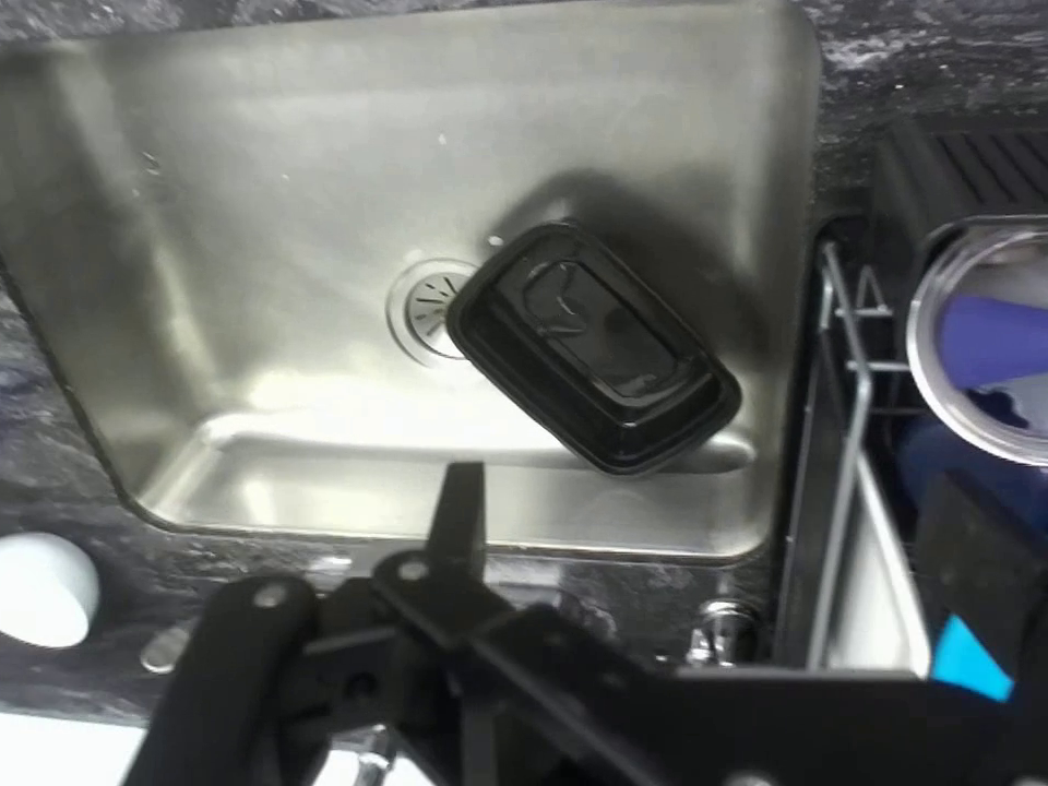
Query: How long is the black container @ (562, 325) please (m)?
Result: 0.222
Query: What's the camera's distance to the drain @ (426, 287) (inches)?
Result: 26.5
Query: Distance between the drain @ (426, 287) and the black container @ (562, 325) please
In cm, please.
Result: 12.1
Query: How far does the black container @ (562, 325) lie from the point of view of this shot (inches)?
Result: 25.9
